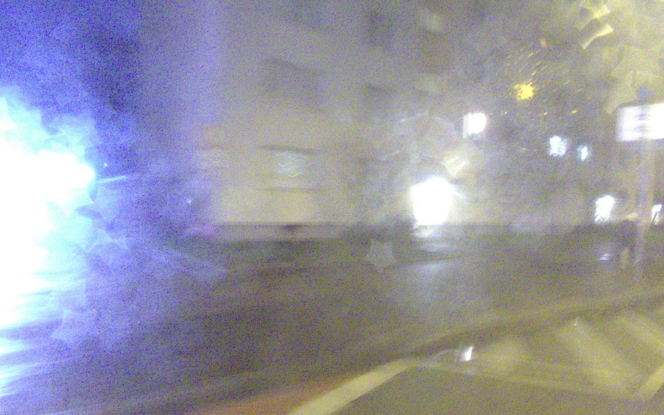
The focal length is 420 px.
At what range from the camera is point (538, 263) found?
1181cm

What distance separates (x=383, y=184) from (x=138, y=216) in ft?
30.8

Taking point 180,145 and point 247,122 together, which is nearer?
point 247,122

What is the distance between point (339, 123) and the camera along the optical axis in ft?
51.3

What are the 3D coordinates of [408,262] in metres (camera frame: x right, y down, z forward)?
(2.03, 1.39, 11.17)

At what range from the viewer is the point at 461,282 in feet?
27.3

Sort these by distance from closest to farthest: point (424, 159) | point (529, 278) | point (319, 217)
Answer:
point (529, 278)
point (319, 217)
point (424, 159)

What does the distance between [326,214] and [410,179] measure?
4.57 meters

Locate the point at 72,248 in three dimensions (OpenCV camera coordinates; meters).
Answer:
(-7.15, 1.08, 11.56)

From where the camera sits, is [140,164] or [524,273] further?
[140,164]

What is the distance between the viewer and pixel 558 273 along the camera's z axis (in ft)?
32.8

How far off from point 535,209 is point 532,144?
19.0 feet

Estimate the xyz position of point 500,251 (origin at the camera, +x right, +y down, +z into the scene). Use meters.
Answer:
(5.92, 1.48, 14.80)

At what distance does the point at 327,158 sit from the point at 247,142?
3156 millimetres

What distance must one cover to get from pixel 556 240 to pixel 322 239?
36.1 ft

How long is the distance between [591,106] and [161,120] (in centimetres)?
2660

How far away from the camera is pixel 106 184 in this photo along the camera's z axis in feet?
59.7

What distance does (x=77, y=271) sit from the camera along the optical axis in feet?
26.2

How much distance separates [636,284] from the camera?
9.06 meters

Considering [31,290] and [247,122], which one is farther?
[247,122]

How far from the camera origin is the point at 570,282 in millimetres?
8966

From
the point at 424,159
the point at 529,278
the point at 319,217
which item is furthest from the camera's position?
the point at 424,159

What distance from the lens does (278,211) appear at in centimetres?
1421
